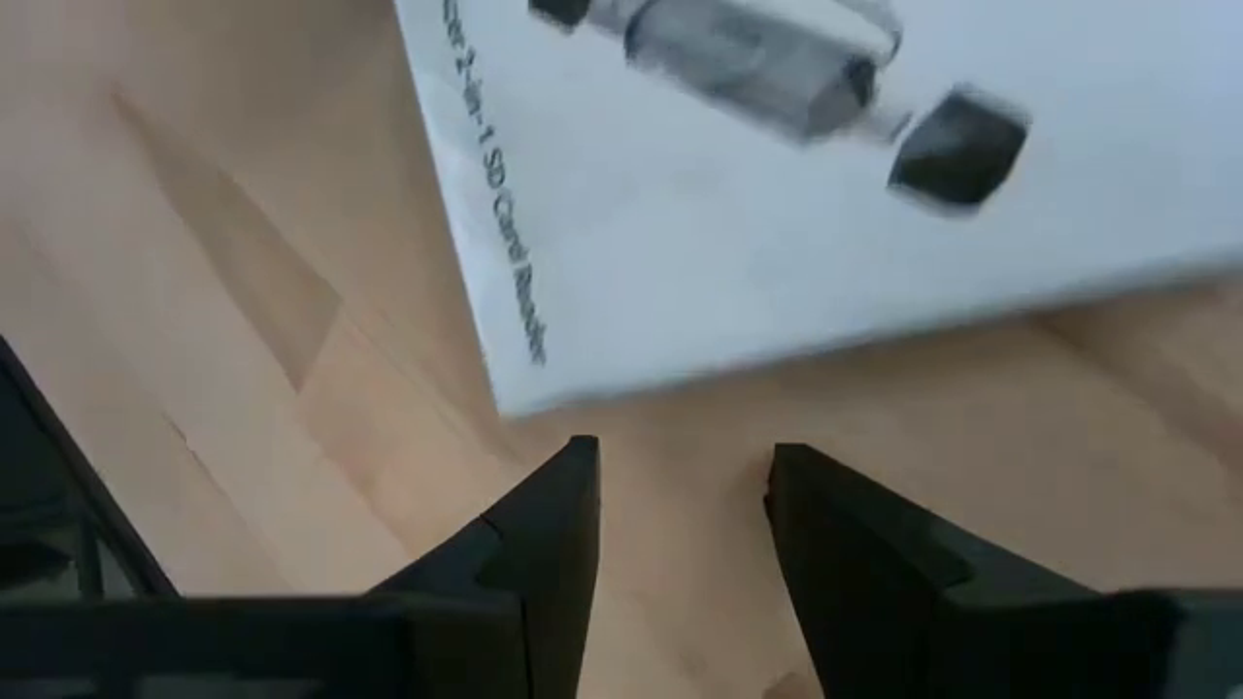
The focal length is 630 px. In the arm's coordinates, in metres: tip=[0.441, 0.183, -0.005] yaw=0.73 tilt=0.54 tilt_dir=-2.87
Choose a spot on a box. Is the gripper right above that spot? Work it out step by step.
Box: pixel (762, 181)
Going straight down, the gripper lands at: (695, 457)
Error right in the image: about 0.012 m
Error up in the image: about 0.046 m
Image right, in the arm's axes = (cos(yaw), sin(yaw)) = (cos(0.73), sin(0.73)) = (0.745, 0.667)
Image up, in the arm's axes = (-sin(yaw), cos(yaw)) = (-0.667, 0.745)
Move = error right * image right + error up * image up = 0.012 * (0.745, 0.667) + 0.046 * (-0.667, 0.745) = (-0.022, 0.042) m
New position = tip + move = (0.441, 0.183) + (-0.022, 0.042) = (0.419, 0.225) m
Distance to move = sqrt((-0.022)^2 + 0.042^2) = 0.047 m
Lined up (within 0.02 m)? 0.047 >= 0.02, so no
